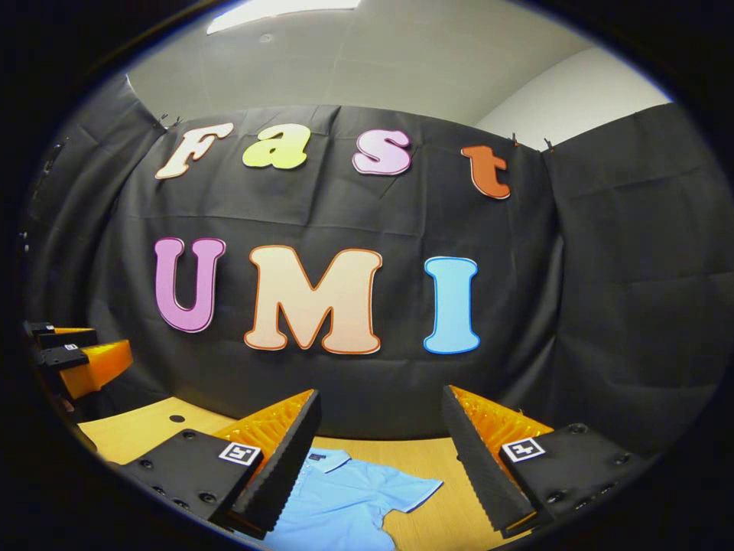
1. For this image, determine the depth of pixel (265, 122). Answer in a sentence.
Pixel (265, 122) sits about 74.8 cm away.
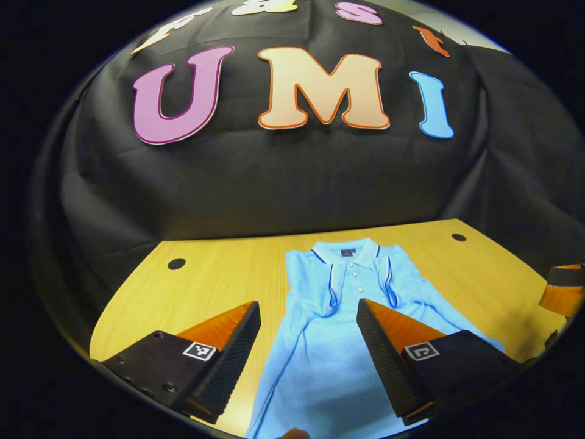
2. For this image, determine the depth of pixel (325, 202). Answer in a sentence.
Pixel (325, 202) sits about 51.5 cm away.
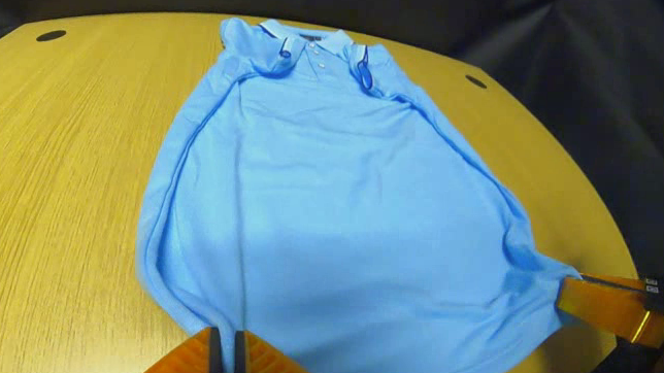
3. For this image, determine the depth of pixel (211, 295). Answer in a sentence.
Pixel (211, 295) sits about 16.4 cm away.
